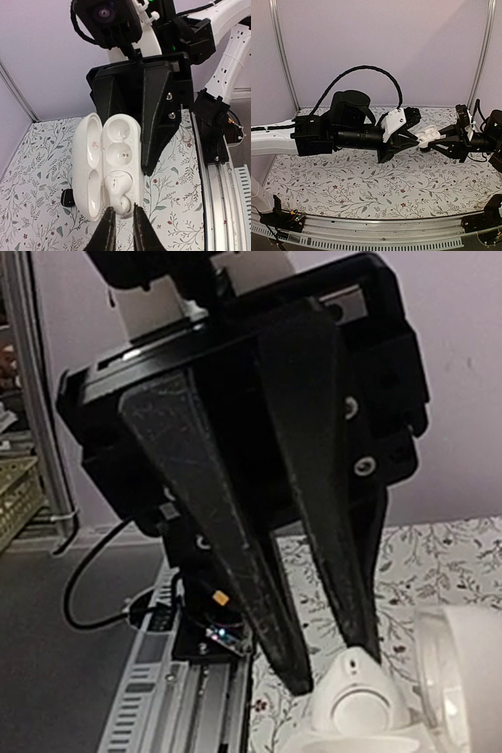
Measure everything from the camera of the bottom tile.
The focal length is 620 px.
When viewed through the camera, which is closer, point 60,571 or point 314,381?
point 314,381

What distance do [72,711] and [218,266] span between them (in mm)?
515

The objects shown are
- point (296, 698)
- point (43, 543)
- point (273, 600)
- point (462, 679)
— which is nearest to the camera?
point (462, 679)

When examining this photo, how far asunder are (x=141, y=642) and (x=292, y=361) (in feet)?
1.849

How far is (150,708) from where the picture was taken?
0.566 m

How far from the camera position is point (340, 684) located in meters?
0.094

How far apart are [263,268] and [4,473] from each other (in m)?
0.958

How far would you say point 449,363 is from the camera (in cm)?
77.3

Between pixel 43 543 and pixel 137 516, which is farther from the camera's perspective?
pixel 43 543

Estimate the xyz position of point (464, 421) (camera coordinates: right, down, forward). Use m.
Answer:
(0.289, -0.109, 0.807)

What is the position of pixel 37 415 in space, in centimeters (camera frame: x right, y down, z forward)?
(-30.0, -11.5, 83.3)

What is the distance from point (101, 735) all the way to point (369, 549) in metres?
0.463

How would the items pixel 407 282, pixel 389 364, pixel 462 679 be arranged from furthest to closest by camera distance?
pixel 407 282, pixel 389 364, pixel 462 679

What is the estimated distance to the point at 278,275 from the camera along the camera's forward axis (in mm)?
169

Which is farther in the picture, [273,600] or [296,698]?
[296,698]

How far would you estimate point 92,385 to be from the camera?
16.4 cm

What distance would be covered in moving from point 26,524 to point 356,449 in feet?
2.915

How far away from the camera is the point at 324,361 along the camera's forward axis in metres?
0.140

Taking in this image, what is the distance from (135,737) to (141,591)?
9.79 inches

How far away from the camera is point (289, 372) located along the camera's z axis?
14.1 cm

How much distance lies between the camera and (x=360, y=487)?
0.561ft

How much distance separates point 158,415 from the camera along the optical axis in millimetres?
146

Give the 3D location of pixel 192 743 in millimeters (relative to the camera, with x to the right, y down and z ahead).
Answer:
(-56, 212, 524)
